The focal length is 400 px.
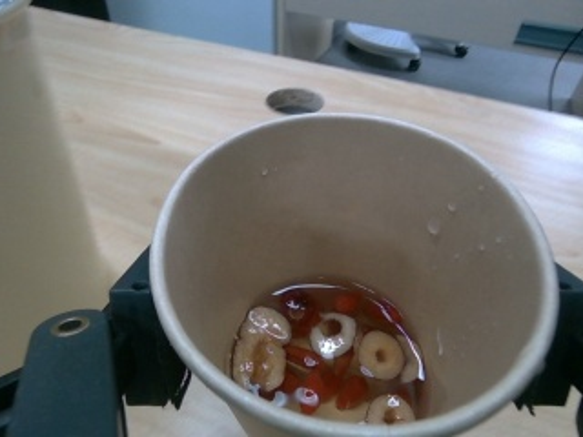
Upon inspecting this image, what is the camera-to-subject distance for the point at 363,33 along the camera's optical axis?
1.946 meters

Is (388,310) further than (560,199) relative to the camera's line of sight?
No

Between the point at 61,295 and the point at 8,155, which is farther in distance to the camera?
the point at 61,295

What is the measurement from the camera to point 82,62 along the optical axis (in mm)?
383

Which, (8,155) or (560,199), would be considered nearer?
(8,155)

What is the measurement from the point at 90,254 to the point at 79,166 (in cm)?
12.8

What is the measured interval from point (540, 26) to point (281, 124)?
1398mm

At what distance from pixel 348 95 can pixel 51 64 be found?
0.929 ft

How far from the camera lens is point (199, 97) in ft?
1.113

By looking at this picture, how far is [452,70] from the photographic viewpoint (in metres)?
1.855

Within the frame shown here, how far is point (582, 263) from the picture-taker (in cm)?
21.2

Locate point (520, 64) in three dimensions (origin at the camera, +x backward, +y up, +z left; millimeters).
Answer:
(-1918, 759, -1128)

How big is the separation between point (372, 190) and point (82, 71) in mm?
364

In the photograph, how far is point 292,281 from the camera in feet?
0.445

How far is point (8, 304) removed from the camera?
0.122 meters

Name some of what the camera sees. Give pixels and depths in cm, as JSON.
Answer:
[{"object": "paper cup", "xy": [350, 274], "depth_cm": 13.4}]

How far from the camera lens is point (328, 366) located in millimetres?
106

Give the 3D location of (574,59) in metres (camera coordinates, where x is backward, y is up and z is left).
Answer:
(-1.163, 0.479, -0.850)
